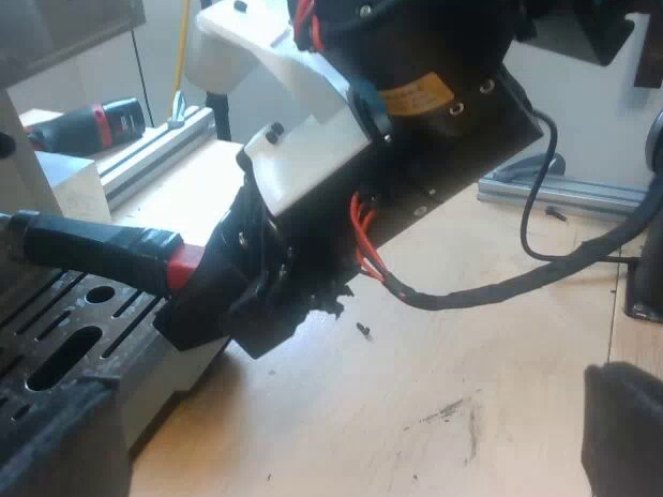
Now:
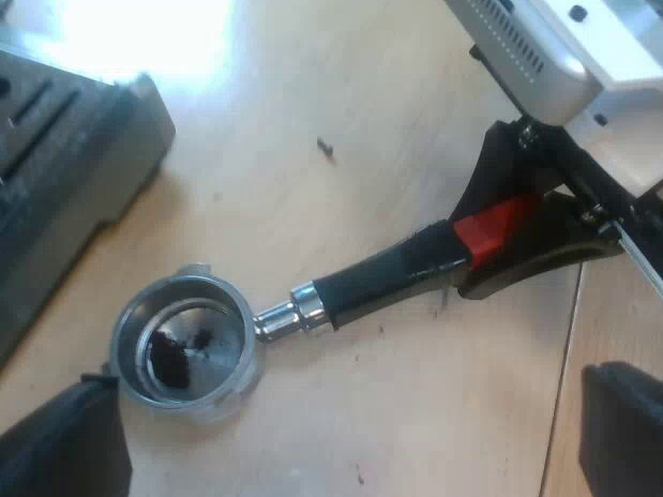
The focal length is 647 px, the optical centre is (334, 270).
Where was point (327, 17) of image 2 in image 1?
hidden
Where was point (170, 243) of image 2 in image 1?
[232, 410]
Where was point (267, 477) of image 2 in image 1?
out of view
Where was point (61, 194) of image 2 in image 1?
[146, 365]
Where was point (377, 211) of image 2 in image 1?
[410, 374]
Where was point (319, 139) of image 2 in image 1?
[358, 324]
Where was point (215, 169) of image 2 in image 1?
[271, 351]
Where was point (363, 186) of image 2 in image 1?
[397, 356]
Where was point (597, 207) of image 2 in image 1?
moved
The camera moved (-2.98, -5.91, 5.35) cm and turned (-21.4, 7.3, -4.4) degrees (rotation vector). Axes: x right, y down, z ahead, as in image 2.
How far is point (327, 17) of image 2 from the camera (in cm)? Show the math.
Match in image 1: hidden, so can't triangulate
Depth ≈ 48.6 cm
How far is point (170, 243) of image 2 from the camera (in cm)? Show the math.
Match in image 1: (232, 410)
Lens distortion: small
Without the rotation = (232, 410) rotated by (21.4, -7.3, 4.4) degrees = (144, 154)
Parallax in y = 154 − 243 = -89 px
Pixels from centre = 154 − 270 = -116 px
Depth = (focal length × move down − pixels from centre × move ahead) ÷ parallax = (647 × (-5.91) − (-116) × 5.35) ÷ (-89) = (-3823.77 − (-620.6)) ÷ (-89) = -3203.17 ÷ (-89) = 36.0 cm
